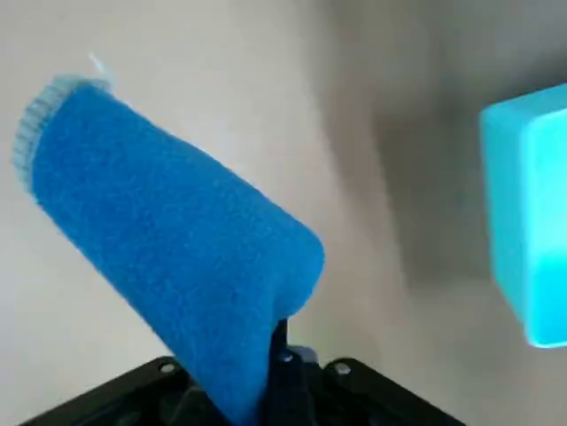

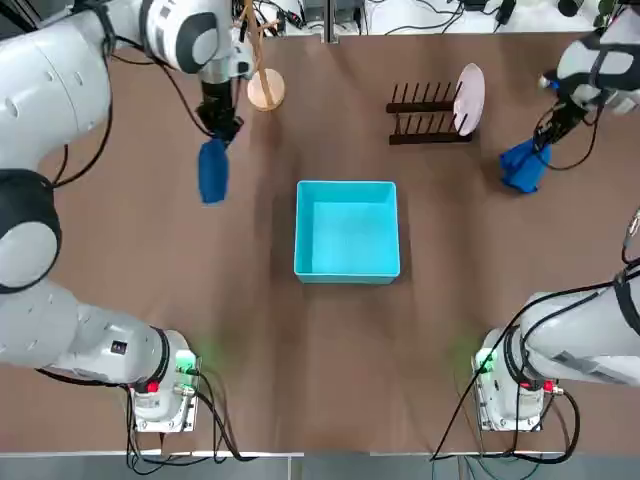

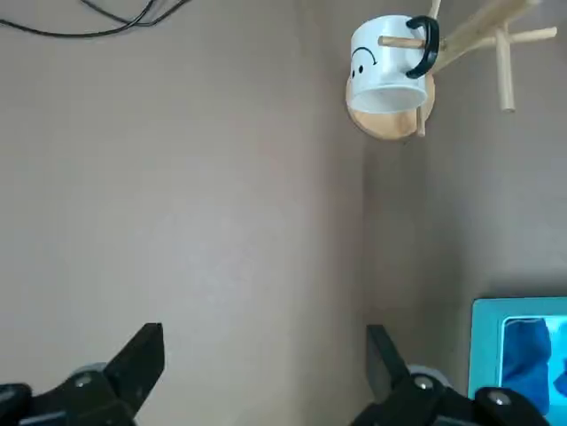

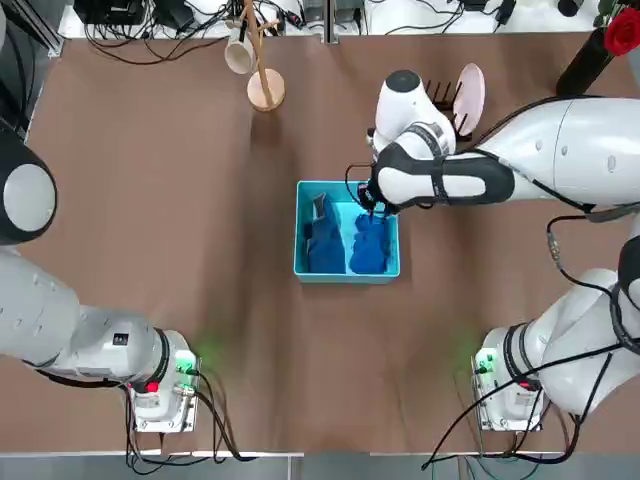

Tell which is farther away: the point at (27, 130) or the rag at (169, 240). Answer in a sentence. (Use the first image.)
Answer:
Comparing the rag at (169, 240) and the point at (27, 130), the more distant object is the point at (27, 130).
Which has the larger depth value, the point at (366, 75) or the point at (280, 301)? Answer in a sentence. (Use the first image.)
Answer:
Between the point at (280, 301) and the point at (366, 75), the one that lies farther from the camera is the point at (366, 75).
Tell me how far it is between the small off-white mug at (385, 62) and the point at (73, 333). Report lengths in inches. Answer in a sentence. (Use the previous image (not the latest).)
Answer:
As the crow flies, the small off-white mug at (385, 62) to the point at (73, 333) is 26.8 inches.
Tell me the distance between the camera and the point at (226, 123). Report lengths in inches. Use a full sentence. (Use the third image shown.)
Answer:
The distance between the camera and the point at (226, 123) comes out to 23.2 inches.
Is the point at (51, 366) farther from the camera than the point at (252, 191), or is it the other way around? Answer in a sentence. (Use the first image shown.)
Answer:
For the point at (51, 366) versus the point at (252, 191), the deeper object is the point at (51, 366).
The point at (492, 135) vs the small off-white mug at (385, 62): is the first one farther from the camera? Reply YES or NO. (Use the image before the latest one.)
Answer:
YES
